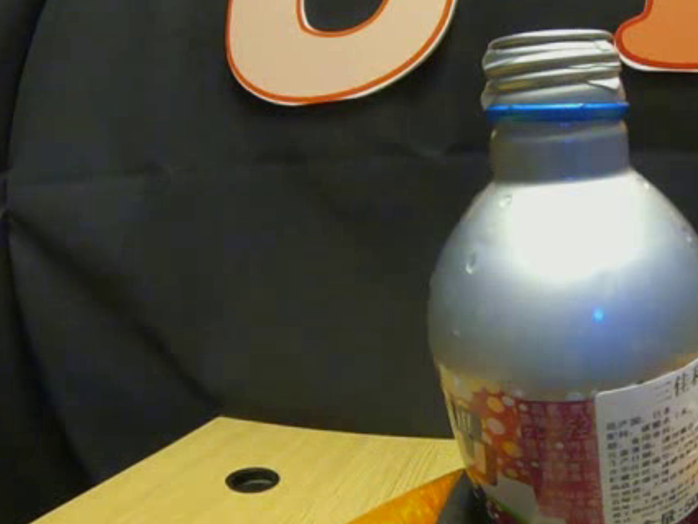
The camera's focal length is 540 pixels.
Which one's further back, the table @ [197, 506] or pixel [472, 511]? The table @ [197, 506] is further away.
Which one's further back, pixel [276, 94] or pixel [565, 81]? Pixel [276, 94] is further away.
Which one's further back, pixel [551, 68] or pixel [394, 419]? Pixel [394, 419] is further away.
Which one's further back, pixel [539, 55] or pixel [362, 51]? Pixel [362, 51] is further away.
Estimate, in the real 3D scene, the distance from pixel [551, 68] to the table @ [197, 506]. 46.7 cm
From pixel [565, 81], how far is pixel [394, 419]? I get 48.2 cm.
Please determine how far apart pixel [276, 94] and pixel [362, 51] are. They're about 9.4 cm apart.
